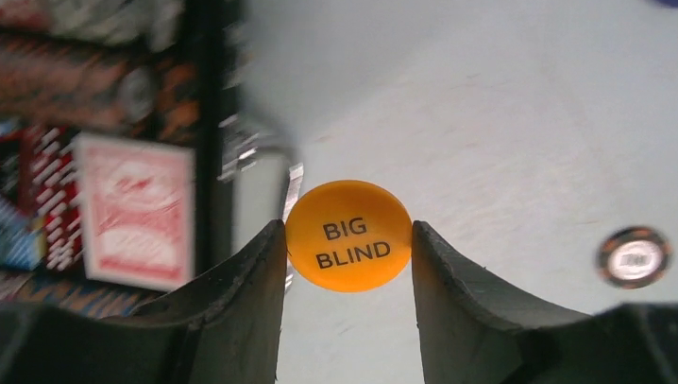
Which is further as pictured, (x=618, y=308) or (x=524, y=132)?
(x=524, y=132)

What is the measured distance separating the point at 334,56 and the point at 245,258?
0.471 ft

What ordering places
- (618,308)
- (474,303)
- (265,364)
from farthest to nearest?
(265,364) > (474,303) > (618,308)

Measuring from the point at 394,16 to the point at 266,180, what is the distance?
11.6 centimetres

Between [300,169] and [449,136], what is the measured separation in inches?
3.44

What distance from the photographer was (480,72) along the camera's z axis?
0.688 ft

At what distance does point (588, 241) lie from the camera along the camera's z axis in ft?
0.774

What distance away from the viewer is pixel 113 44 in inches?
7.77

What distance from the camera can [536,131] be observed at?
0.713 ft

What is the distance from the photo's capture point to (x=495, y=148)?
0.732 ft

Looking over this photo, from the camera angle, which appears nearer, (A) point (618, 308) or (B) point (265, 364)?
(A) point (618, 308)

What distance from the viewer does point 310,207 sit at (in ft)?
0.472

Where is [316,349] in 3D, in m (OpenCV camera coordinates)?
(-0.015, 0.111, 0.289)

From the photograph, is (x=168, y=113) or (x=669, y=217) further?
(x=669, y=217)

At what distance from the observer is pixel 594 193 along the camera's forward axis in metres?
0.225

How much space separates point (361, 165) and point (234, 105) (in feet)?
0.255

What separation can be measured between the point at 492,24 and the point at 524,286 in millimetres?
158

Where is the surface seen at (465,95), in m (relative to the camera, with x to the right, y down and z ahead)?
(0.068, -0.052, 0.215)

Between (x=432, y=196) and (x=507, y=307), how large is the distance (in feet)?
0.558

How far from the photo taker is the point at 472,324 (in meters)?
0.070

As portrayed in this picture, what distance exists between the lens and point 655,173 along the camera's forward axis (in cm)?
21.7

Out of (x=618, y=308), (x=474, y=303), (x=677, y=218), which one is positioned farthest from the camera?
(x=677, y=218)

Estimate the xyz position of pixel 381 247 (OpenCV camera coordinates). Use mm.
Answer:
(16, 20, 149)
